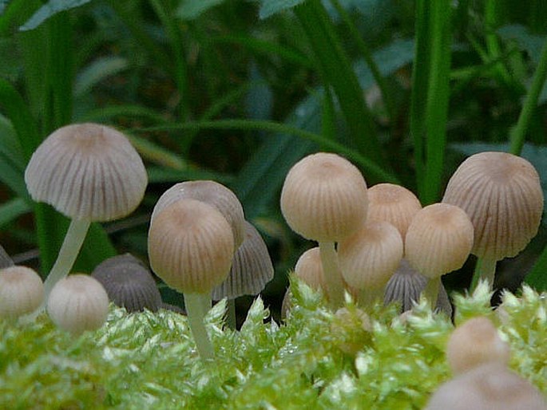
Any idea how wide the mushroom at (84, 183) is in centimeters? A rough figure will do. Approximately 1 centimetre.
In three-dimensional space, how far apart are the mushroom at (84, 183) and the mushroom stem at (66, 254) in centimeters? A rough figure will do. Approximately 1 centimetre.
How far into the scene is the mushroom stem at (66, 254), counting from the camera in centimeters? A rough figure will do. Approximately 13 centimetres.
